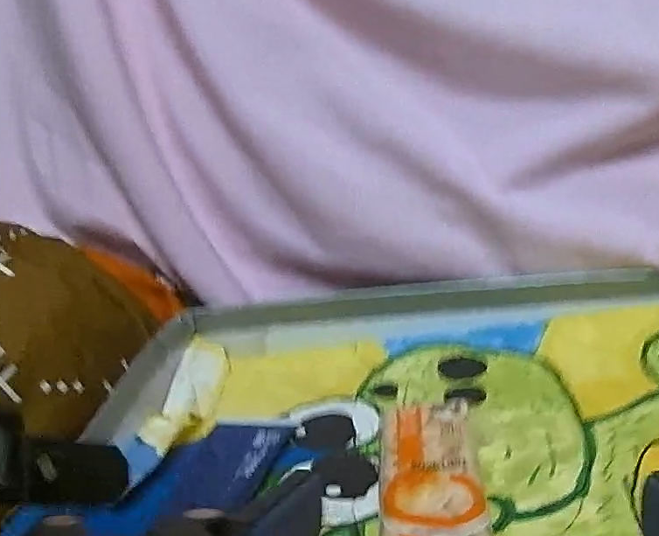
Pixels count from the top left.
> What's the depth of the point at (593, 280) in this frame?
12.6 inches
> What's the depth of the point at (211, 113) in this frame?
15.6 inches
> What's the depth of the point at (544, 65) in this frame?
12.8 inches
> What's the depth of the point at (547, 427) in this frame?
10.4 inches
